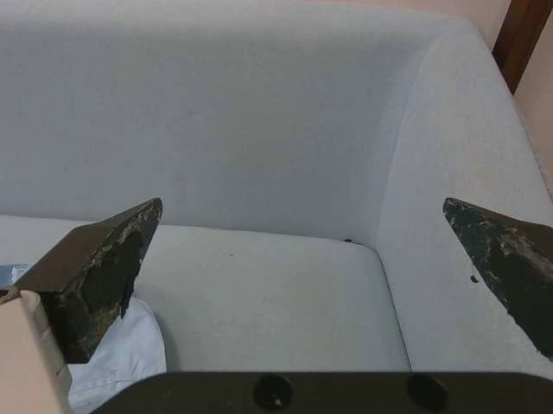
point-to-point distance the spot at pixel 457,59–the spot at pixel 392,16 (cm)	10
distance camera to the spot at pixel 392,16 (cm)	37
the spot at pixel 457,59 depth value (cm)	34
